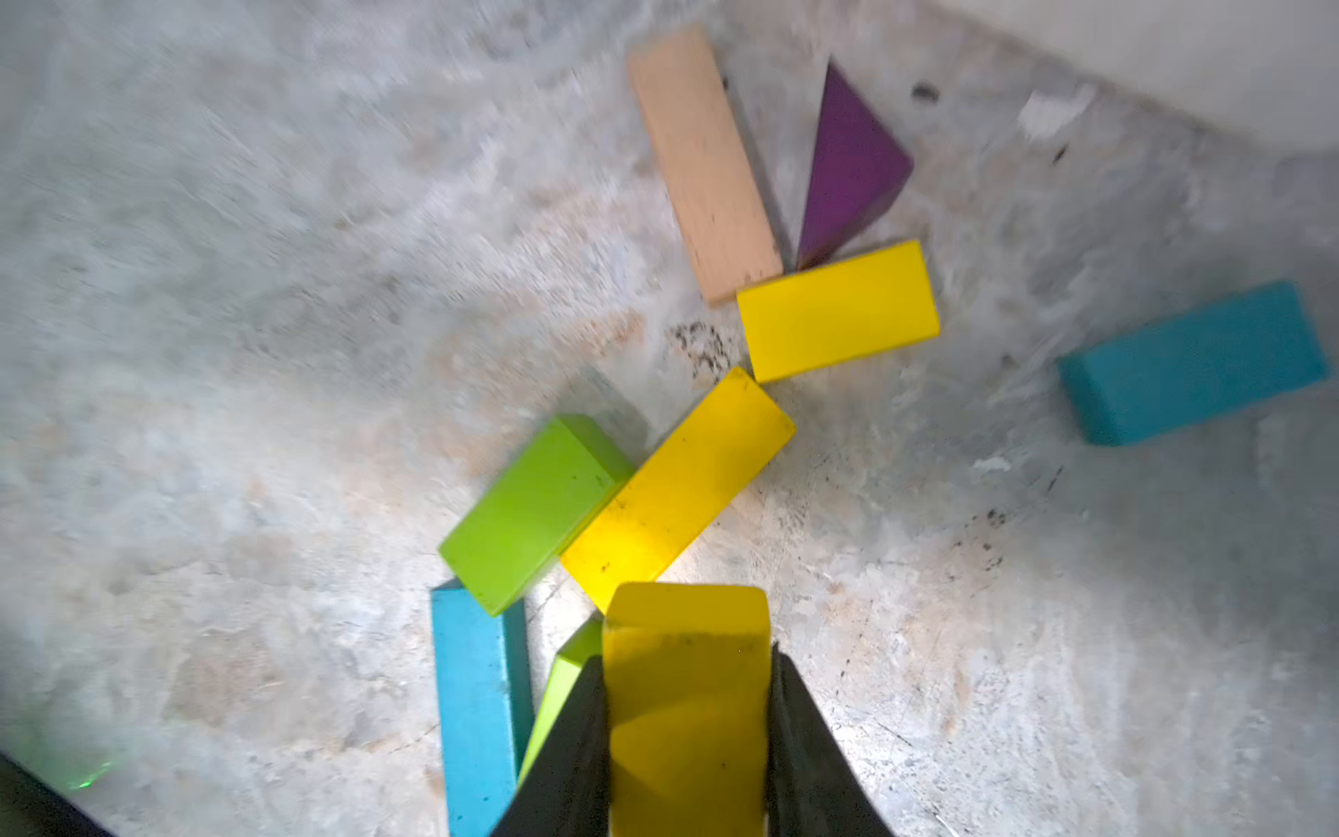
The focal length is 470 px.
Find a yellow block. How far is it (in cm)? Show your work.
Location: (839, 312)
Opposite edges: (746, 338), (930, 287)
Span in the image = √((930 − 746)² + (338 − 287)²) = 191 px
Physical span ≈ 6.0 cm
Distance = focal length × physical span / span in the image = 470 × 6.0 / 191 = 14.8 cm
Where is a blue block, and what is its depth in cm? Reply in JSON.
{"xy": [1234, 353], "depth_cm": 13.9}
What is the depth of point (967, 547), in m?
0.162
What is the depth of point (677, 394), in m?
0.177
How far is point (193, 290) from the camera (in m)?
0.210
